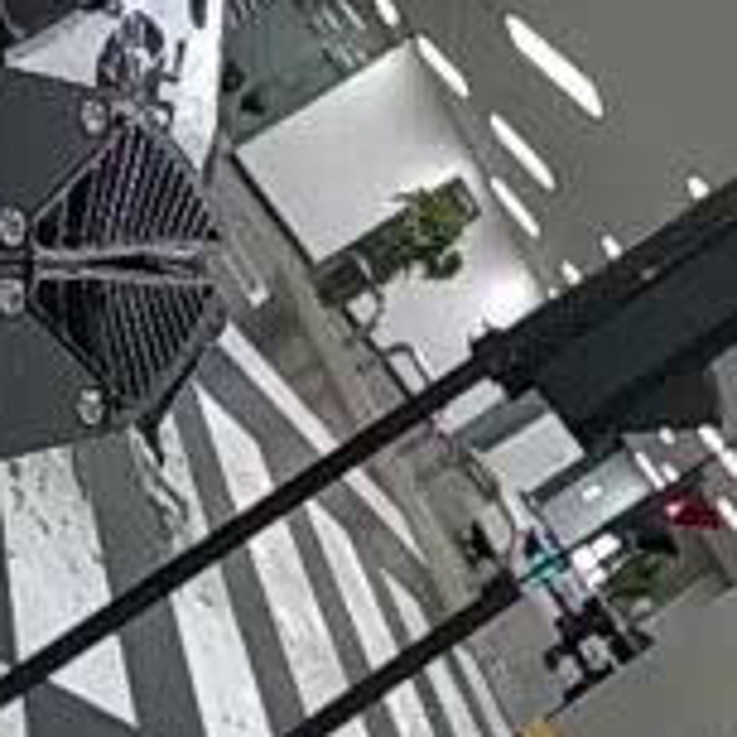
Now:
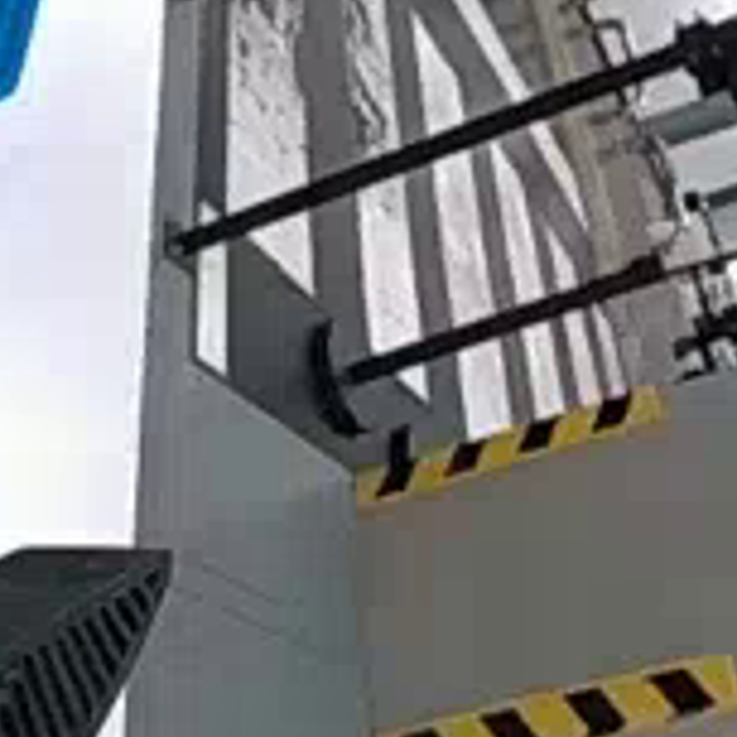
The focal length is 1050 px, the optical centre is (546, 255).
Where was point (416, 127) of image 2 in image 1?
[221, 503]
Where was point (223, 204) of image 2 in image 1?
[12, 652]
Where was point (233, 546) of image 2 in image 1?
out of view
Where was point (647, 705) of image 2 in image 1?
out of view
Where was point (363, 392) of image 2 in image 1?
out of view
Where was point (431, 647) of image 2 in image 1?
out of view
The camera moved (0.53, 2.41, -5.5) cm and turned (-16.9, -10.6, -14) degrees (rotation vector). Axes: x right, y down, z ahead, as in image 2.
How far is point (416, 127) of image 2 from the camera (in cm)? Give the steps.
Match in image 1: (221, 503)
Lens distortion: small
With the camera's turn undone = (221, 503) rotated by (16.9, 10.6, 14) degrees = (417, 129)
Disparity in y = 129 - 127 = 2 px, too small to triangulate
Depth ≈ 425.0 cm
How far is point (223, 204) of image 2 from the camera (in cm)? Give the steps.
Match in image 1: (12, 652)
Lens distortion: small
With the camera's turn undone = (12, 652) rotated by (16.9, 10.6, 14) degrees = (221, 211)
Disparity in y = 211 - 204 = 7 px, too small to triangulate
Depth ≈ 244.7 cm
